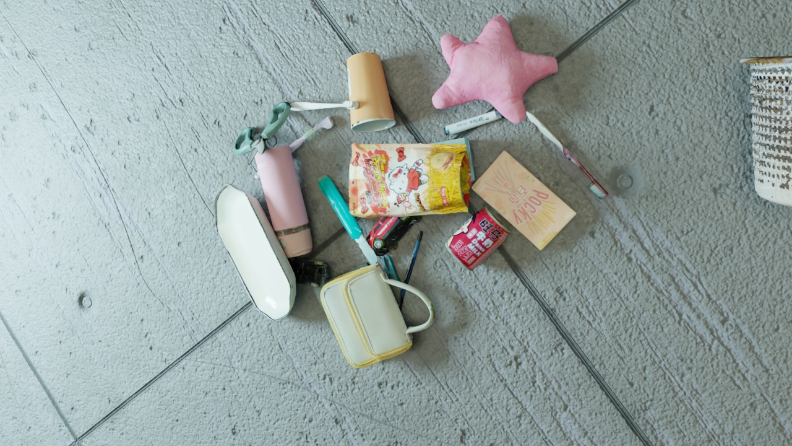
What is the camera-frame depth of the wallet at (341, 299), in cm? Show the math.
Edges: (352, 270), (341, 341)
Actual size across the line of sight ≈ 13.1 cm
Apparent size = √((352 - 341)² + (341 - 270)²) = 72 px
Focal length ≈ 570 px
Distance = focal length · actual size / apparent size = 570 · 13.1 / 72 = 103.7 cm
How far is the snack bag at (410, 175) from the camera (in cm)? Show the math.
Edges: (348, 179), (471, 179)
Actual size across the line of sight ≈ 20.0 cm
Apparent size = 471 - 348 = 123 px
Distance = focal length · actual size / apparent size = 570 · 20.0 / 123 = 92.7 cm
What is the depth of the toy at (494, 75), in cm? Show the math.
Edges: (446, 63), (557, 63)
Actual size across the line of sight ≈ 18.0 cm
Apparent size = 557 - 446 = 111 px
Distance = focal length · actual size / apparent size = 570 · 18.0 / 111 = 92.4 cm
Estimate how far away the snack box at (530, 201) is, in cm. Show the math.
Edges: (488, 168), (559, 231)
Actual size across the line of sight ≈ 15.9 cm
Apparent size = √((559 - 488)² + (231 - 168)²) = 95 px
Distance = focal length · actual size / apparent size = 570 · 15.9 / 95 = 95.4 cm
